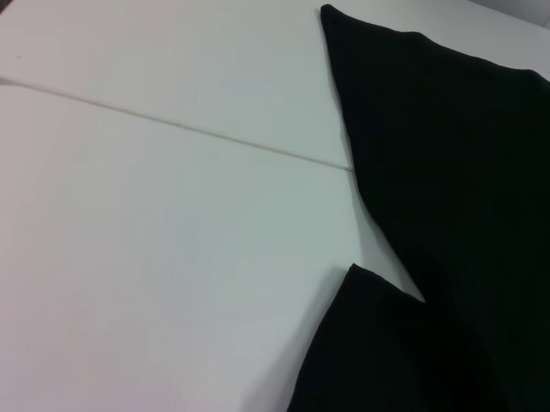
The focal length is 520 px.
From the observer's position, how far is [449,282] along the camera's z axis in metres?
0.301

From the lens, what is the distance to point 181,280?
247 millimetres

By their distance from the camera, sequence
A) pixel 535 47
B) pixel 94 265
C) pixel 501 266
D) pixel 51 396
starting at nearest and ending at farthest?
pixel 51 396, pixel 94 265, pixel 501 266, pixel 535 47

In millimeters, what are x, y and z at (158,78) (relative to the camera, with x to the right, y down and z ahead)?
(-78, -92, 369)

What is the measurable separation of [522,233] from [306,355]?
209mm

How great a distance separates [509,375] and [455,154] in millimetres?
201

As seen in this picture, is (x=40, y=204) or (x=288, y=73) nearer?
(x=40, y=204)

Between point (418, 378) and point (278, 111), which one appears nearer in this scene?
point (418, 378)

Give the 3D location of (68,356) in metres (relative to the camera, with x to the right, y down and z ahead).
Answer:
(-0.077, 0.057, 0.203)

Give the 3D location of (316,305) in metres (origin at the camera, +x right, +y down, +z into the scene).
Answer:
(0.024, 0.048, 0.262)

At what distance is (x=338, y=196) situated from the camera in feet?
1.106

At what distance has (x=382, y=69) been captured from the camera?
1.625 feet

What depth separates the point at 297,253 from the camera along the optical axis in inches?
11.23

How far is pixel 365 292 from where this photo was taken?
27.6cm

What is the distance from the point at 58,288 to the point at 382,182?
222mm

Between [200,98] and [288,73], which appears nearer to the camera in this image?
[200,98]

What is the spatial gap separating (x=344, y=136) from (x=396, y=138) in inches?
1.75

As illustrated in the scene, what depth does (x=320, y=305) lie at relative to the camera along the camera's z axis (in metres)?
0.263

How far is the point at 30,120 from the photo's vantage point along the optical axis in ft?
0.971

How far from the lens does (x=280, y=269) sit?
272mm

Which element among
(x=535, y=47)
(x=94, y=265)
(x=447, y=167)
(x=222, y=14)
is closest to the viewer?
(x=94, y=265)

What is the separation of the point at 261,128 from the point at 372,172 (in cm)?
8.3

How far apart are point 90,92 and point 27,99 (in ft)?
0.124
